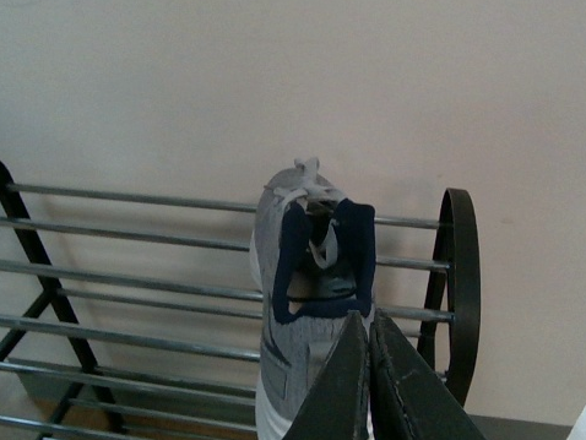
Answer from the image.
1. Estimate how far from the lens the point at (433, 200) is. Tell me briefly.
Roughly 497 mm from the viewpoint.
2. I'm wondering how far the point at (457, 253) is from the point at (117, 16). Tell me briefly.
approx 359 mm
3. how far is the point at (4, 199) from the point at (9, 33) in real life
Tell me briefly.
roughly 178 mm
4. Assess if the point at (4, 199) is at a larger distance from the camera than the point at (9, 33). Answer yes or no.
Yes.
